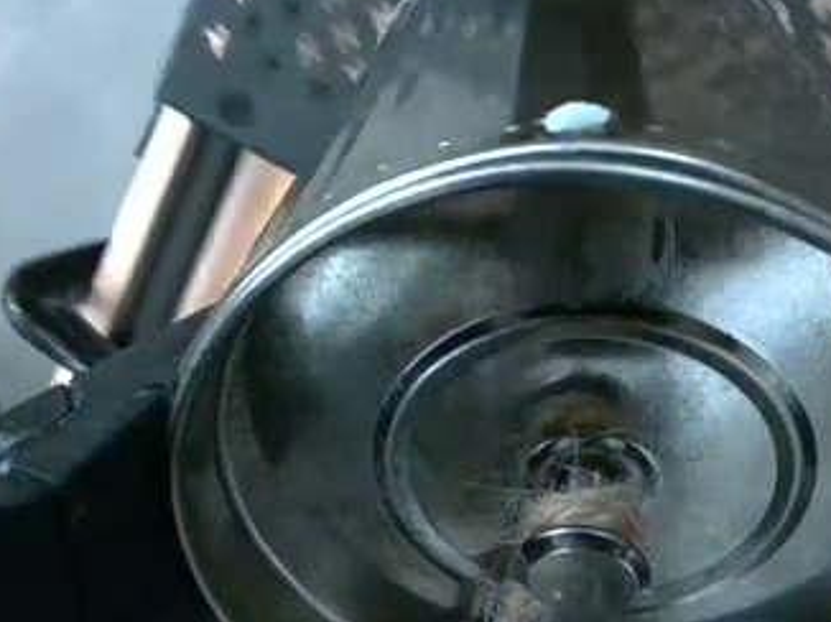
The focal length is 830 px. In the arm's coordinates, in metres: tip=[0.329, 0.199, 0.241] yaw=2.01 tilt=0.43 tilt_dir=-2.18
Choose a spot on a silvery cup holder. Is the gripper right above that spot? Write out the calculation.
Silvery cup holder: pixel (605, 363)
Where the gripper would land: (581, 339)
Offset right in the image ≈ 0.005 m
Offset up in the image ≈ 0.002 m
Image right, in the arm's axes = (cos(yaw), sin(yaw)) = (cos(2.01), sin(2.01)) = (-0.425, 0.905)
Image up, in the arm's axes = (-sin(yaw), cos(yaw)) = (-0.905, -0.425)
Move = offset right · image right + offset up · image up = 0.005 · (-0.425, 0.905) + 0.002 · (-0.905, -0.425) = (-0.004, 0.004) m
New position = tip + move = (0.329, 0.199) + (-0.004, 0.004) = (0.325, 0.203) m
Length of the move = √((-0.004)² + 0.004²) = 0.006 m
Lined up (within 0.02 m)? 0.006 < 0.02, so yes
